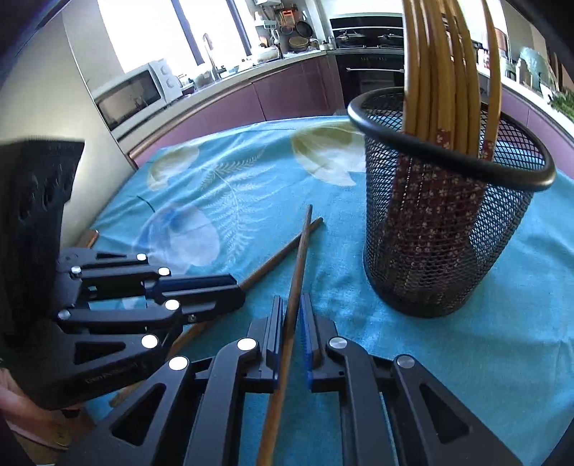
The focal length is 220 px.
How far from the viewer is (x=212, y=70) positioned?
3.520 feet

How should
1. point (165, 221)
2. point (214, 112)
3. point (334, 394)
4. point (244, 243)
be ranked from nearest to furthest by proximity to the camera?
point (334, 394) → point (244, 243) → point (165, 221) → point (214, 112)

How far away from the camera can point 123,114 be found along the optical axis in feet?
1.786

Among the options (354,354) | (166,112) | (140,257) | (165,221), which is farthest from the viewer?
(166,112)

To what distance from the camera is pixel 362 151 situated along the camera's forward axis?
0.212 meters

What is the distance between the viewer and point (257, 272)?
14.7 cm

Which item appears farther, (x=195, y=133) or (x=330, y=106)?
(x=330, y=106)

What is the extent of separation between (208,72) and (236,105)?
0.662m

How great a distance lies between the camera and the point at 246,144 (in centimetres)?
26.9

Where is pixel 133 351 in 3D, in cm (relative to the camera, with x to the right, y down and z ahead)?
(-6.2, 4.1, 6.5)

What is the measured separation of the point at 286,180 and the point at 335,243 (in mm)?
95

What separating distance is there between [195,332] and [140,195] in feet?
0.973

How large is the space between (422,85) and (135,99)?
0.970m

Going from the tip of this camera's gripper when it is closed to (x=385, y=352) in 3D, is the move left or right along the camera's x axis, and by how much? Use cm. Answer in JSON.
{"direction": "right", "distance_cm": 5.0}

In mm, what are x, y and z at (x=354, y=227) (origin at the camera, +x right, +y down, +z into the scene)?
(48, -15, 155)

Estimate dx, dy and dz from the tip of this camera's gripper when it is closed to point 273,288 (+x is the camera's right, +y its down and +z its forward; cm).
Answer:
(-1.1, -1.1, 1.2)

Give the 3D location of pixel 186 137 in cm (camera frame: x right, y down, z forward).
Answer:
(-36.1, -39.3, 64.9)

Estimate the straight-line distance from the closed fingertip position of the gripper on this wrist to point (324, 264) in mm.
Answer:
37

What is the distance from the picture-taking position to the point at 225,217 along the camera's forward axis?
0.661 feet

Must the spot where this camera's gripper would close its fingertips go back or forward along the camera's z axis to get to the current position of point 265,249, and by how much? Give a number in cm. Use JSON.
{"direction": "forward", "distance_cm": 3.4}

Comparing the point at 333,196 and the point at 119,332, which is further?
the point at 333,196

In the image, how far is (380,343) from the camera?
4.02 inches

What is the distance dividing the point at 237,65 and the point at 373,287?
192.1cm

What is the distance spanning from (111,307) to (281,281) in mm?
184

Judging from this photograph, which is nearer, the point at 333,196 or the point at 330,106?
the point at 333,196

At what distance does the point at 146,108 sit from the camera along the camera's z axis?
612mm

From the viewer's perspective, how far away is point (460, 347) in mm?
84
